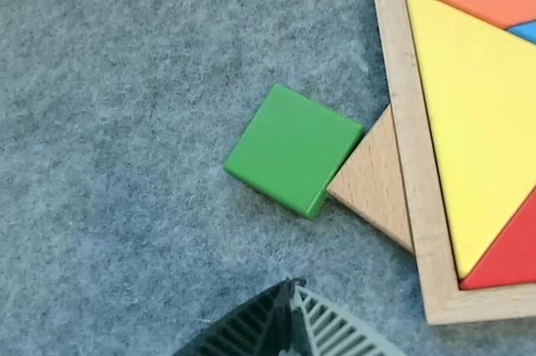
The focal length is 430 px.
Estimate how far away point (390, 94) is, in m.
0.14
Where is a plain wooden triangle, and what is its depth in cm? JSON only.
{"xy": [378, 182], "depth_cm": 13.8}
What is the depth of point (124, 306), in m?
0.16
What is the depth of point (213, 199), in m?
0.16
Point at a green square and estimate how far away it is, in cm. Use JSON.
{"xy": [294, 148], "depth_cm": 14.5}
